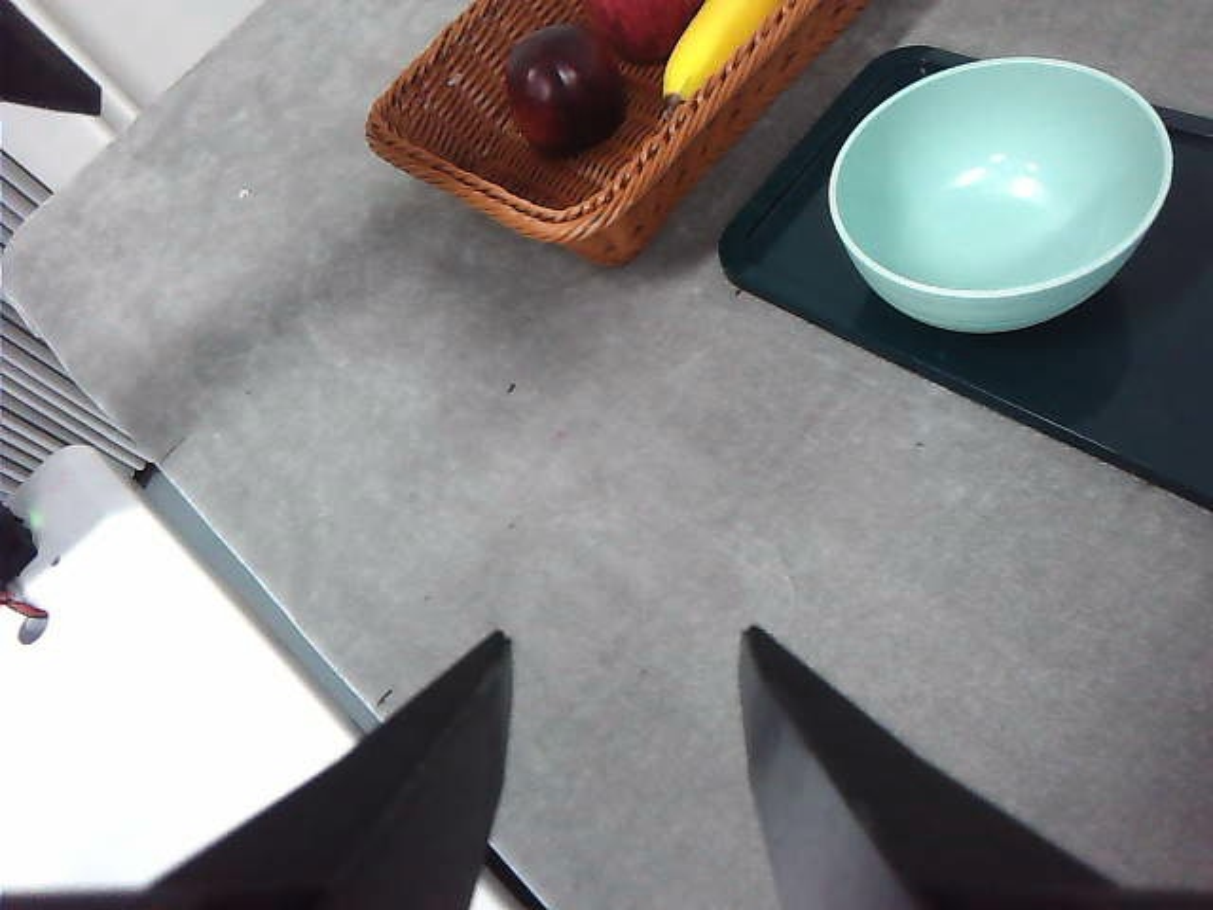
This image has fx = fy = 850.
If a grasp were aimed at the exact centre of this view, on which side of the gripper would the teal bowl at (999, 188) be, left or right?
Right

If the teal bowl at (999, 188) must leave the photo by the nearest side, which way does it travel, left or right?
Right

The dark tray at (1113, 378) would fall on which page of a book spread, right or left, if the image is printed mirrored?
Left

